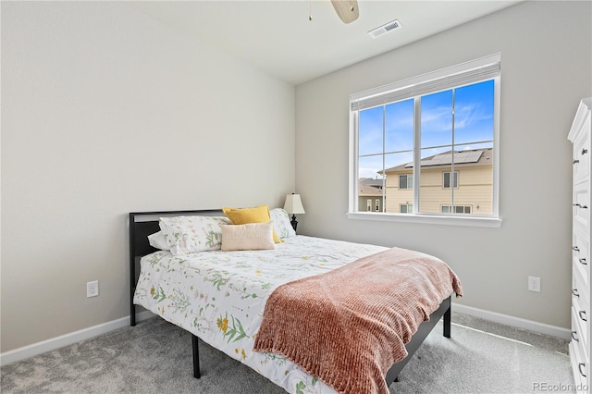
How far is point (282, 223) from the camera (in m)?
3.180
